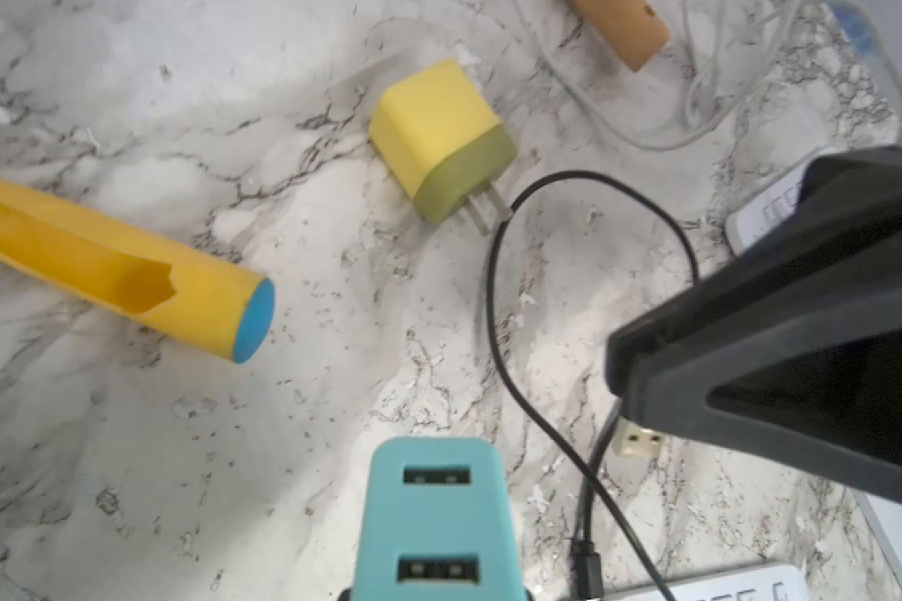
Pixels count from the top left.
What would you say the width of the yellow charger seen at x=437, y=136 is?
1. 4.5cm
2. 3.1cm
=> 1
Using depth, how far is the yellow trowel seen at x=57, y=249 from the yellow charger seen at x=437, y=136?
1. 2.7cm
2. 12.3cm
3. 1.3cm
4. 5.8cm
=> 2
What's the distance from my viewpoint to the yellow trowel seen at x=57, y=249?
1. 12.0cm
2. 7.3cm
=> 1
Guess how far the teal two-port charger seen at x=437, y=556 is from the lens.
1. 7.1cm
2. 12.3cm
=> 1
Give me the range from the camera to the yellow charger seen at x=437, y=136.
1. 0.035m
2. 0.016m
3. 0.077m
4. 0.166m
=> 4
